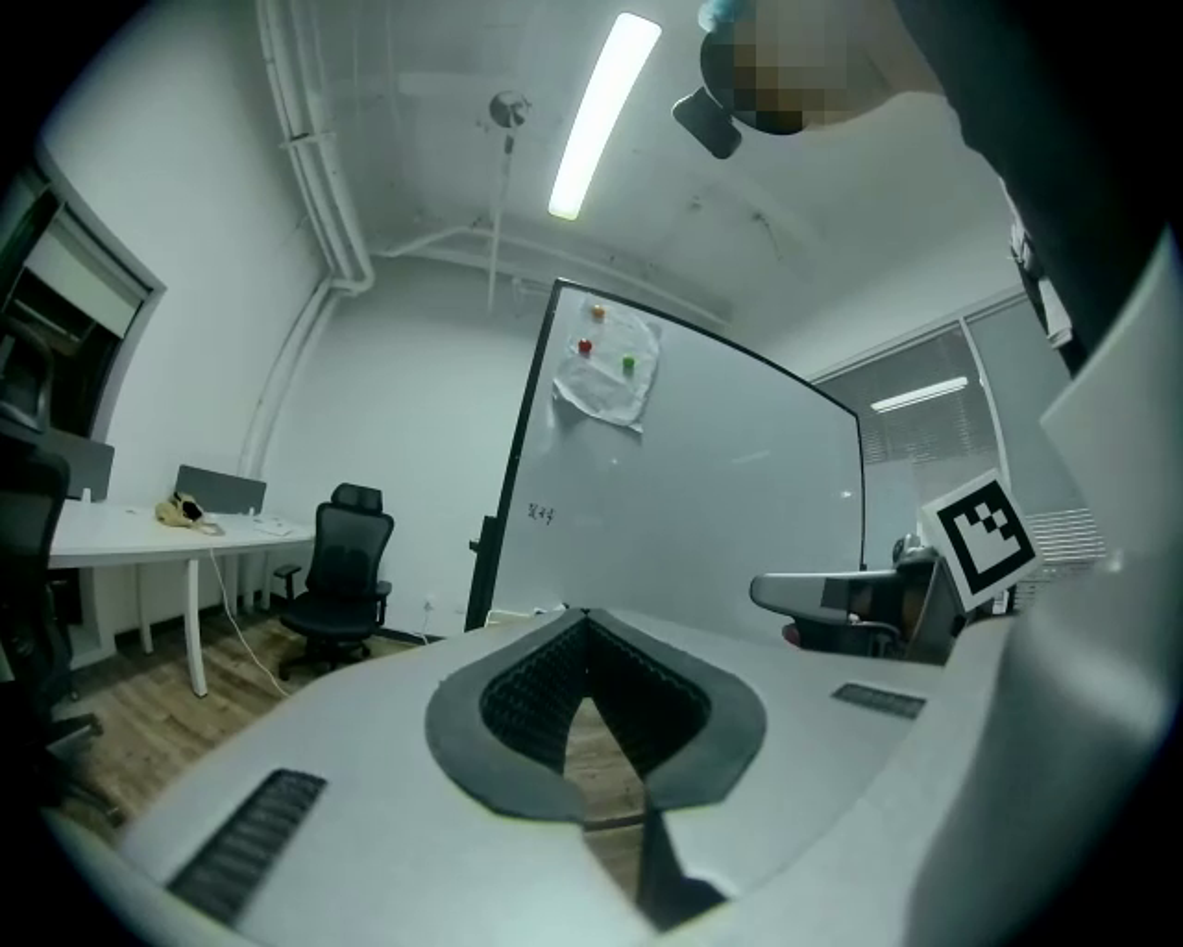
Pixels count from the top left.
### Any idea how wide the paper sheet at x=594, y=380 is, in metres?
0.205 m

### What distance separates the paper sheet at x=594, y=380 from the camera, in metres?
0.570 m

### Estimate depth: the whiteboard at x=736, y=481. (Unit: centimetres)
63.0 cm

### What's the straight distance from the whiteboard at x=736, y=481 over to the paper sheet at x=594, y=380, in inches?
16.3 in

